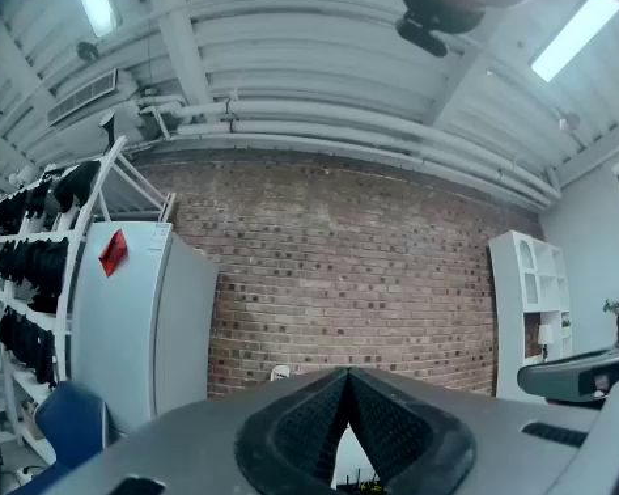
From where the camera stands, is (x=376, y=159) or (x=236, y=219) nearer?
(x=236, y=219)

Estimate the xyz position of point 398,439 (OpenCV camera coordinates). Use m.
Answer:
(0.033, 0.076, 0.051)

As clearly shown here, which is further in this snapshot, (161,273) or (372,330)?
(372,330)

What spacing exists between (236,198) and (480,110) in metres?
2.078

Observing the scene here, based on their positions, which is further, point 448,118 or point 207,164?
point 207,164

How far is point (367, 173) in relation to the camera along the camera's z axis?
1.529 m

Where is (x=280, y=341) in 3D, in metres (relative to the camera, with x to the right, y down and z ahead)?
(-0.183, 0.545, 1.090)

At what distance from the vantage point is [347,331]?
1.107 metres

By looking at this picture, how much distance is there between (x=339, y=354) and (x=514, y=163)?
2191 millimetres

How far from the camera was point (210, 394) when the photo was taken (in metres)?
0.967

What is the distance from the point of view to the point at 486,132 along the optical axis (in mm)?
1275

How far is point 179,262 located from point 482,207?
7.695 feet

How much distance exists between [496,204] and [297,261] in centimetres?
208.3

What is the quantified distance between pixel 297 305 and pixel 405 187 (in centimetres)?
125.2

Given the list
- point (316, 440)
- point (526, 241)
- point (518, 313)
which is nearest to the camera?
point (316, 440)

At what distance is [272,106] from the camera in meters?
1.201

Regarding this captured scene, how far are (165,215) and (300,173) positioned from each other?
3.328 ft

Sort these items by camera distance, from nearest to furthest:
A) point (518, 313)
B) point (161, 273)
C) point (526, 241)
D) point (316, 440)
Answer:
point (316, 440)
point (161, 273)
point (518, 313)
point (526, 241)

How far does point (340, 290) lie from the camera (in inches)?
47.21

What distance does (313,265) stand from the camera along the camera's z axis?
1.254 metres

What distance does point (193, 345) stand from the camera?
852mm

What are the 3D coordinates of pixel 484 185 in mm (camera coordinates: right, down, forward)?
(1648, -668, 1445)

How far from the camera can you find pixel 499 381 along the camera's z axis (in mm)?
867
